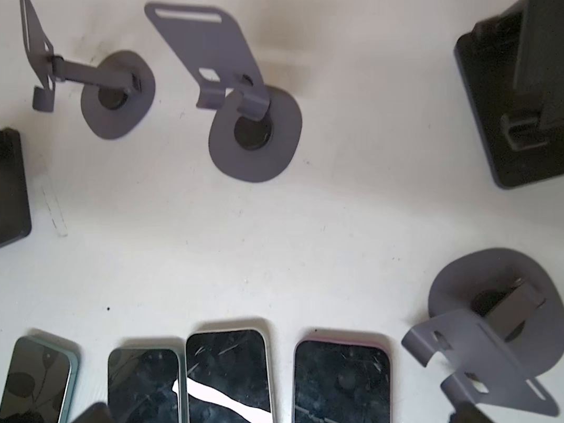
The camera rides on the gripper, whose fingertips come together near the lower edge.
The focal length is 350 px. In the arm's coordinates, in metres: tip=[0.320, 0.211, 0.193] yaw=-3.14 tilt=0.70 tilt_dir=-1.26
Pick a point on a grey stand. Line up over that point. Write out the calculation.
Grey stand: pixel (475, 351)
Spot straight below the gripper: (337, 338)
Gap right in the image ≈ 0.080 m
Gap up in the image ≈ 0.002 m
Image right, in the arm's axes = (cos(yaw), sin(yaw)) = (cos(-3.14), sin(-3.14)) = (-1.000, -0.002)
Image up, in the arm's axes = (-sin(yaw), cos(yaw)) = (0.002, -1.000)
Move = gap right × image right + gap up × image up = 0.080 × (-1.000, -0.002) + 0.002 × (0.002, -1.000) = (-0.080, -0.002) m
Target = tip + move = (0.320, 0.211) + (-0.080, -0.002) = (0.240, 0.209) m
Distance to move = √((-0.080)² + (-0.002)²) = 0.080 m
Lined up before moving (within 0.02 m)? 0.080 ≥ 0.02, so no
